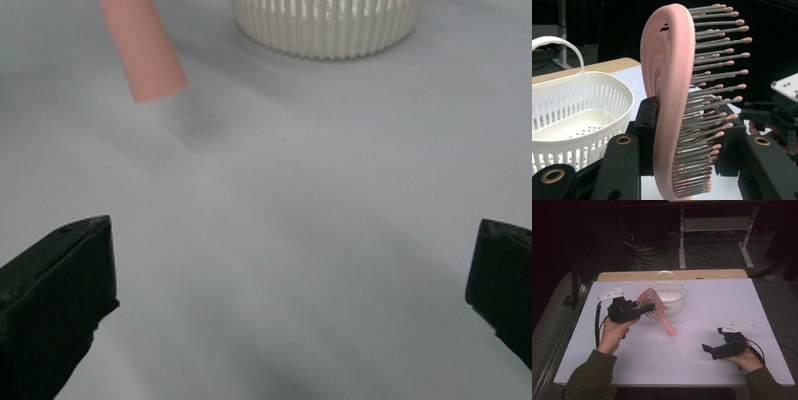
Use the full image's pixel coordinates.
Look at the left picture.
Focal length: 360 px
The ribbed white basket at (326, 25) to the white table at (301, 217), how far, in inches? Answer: 5.4 inches
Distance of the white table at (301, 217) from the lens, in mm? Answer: 173 millimetres
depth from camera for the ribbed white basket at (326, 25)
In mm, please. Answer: 234 millimetres
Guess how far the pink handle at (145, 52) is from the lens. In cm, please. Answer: 16.9 centimetres
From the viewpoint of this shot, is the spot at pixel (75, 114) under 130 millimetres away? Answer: nope
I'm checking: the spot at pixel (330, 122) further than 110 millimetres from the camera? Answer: yep
